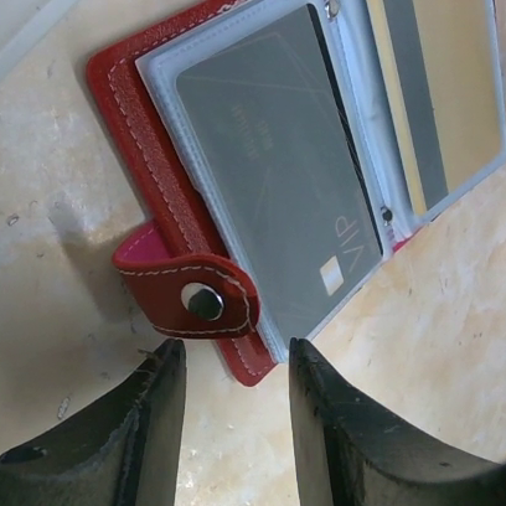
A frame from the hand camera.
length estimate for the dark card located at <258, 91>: 85 millimeters
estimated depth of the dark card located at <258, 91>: 139 millimeters
